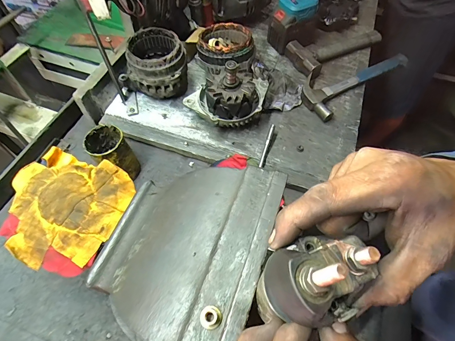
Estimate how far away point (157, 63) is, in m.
0.582
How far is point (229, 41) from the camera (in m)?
0.620
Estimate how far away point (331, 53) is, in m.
0.732
